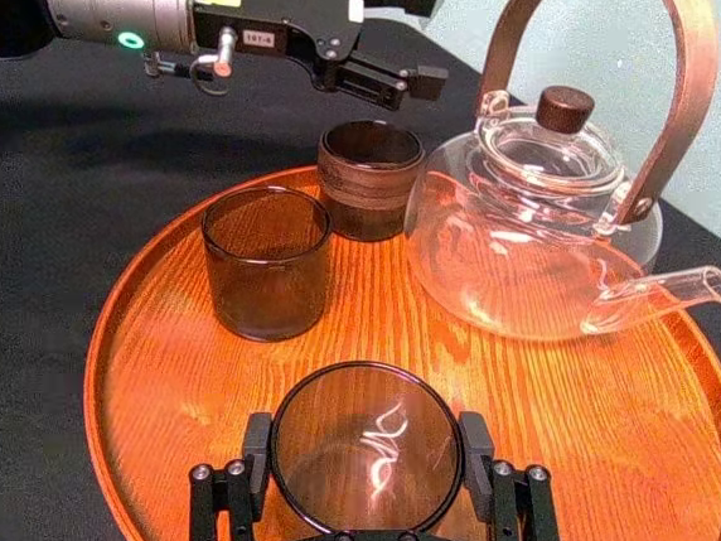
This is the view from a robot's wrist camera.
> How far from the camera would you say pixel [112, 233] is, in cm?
33.5 cm.
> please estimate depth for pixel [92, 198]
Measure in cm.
36.4 cm.
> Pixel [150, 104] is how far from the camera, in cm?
49.2 cm.
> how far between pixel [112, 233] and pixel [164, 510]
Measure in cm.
20.5 cm.
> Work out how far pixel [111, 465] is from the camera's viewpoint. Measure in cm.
20.7 cm.
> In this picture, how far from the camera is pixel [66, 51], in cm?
58.4 cm.
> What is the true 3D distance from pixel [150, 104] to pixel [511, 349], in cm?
42.0 cm.
